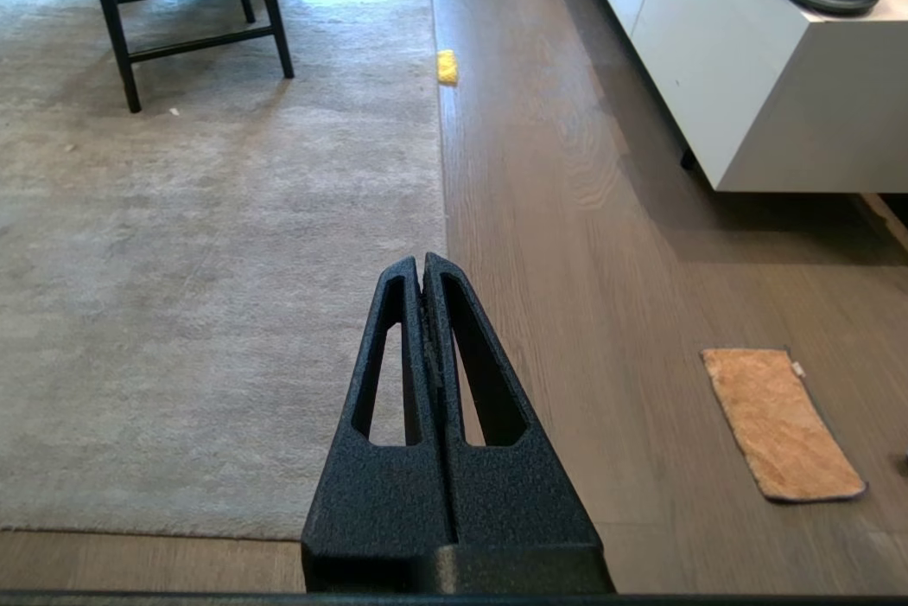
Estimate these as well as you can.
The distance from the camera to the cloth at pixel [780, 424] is 811 mm.
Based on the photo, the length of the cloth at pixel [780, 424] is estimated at 243 mm.
